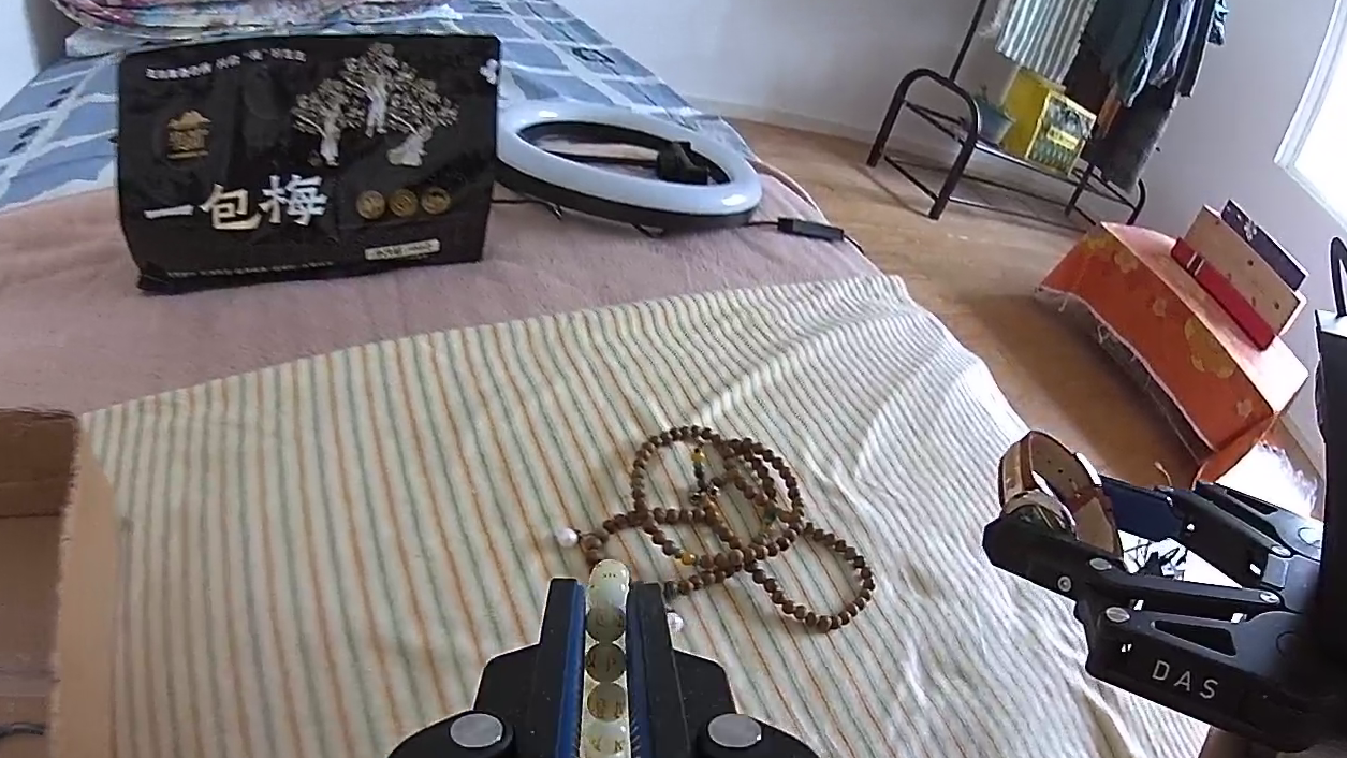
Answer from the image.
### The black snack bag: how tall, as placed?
133 millimetres

